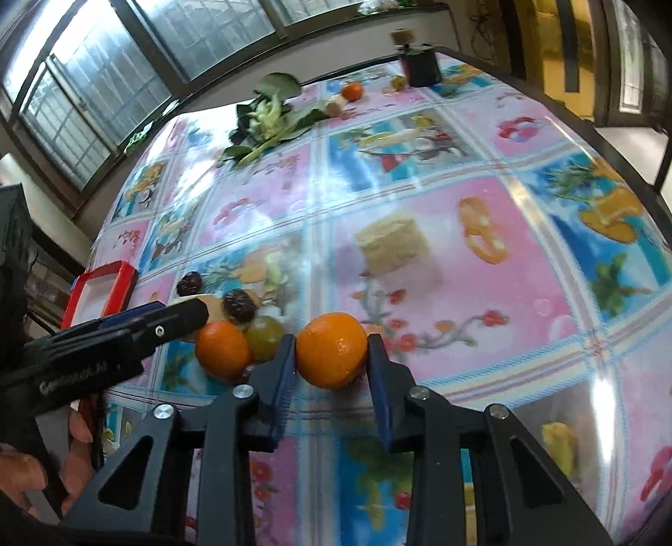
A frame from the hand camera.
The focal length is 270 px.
1. distance from camera to the point at (499, 218)?
Options: 6 inches | 1 inch | 3 inches
6 inches
2. From this vantage point, how far off is the point at (515, 165)?
Options: 18 inches | 11 inches | 4 inches | 6 inches
6 inches
3. From where this photo was taken, how far away is the point at (403, 275)?
Options: 13 inches | 6 inches
6 inches
4. How far is the point at (185, 292) from me, looking through this camera?
Options: 15 inches | 8 inches
8 inches
